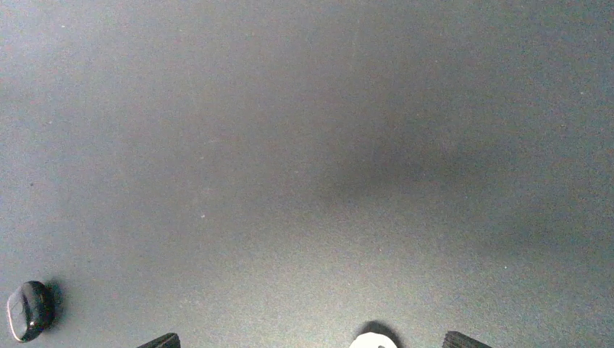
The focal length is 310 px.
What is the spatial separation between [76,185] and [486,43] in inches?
14.86

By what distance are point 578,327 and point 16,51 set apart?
2.132ft

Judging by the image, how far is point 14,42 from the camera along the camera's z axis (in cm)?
44.3

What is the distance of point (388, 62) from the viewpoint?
18.9 cm

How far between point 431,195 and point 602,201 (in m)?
0.070

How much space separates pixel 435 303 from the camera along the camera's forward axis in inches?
6.27

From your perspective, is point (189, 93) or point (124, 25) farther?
point (124, 25)

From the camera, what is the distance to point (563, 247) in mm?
139

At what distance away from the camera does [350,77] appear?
199mm

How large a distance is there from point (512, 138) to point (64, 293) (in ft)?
1.298

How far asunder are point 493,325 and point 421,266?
0.131ft

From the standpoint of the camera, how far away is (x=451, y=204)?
0.163 m

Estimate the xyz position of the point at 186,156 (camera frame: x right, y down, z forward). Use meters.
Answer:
(-0.095, -0.015, 0.255)

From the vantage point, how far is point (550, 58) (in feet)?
0.497

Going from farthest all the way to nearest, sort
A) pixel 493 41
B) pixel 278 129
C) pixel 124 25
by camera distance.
pixel 124 25, pixel 278 129, pixel 493 41

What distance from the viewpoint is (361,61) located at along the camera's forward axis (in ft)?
0.645

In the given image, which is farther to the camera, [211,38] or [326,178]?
[211,38]

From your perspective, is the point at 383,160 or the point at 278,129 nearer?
the point at 383,160

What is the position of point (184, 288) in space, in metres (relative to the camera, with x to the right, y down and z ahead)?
(-0.090, 0.086, 0.237)

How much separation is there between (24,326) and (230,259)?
238 millimetres

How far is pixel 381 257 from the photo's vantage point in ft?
0.573

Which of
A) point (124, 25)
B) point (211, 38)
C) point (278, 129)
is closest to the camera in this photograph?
point (278, 129)

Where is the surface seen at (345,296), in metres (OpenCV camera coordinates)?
(0.024, 0.070, 0.181)
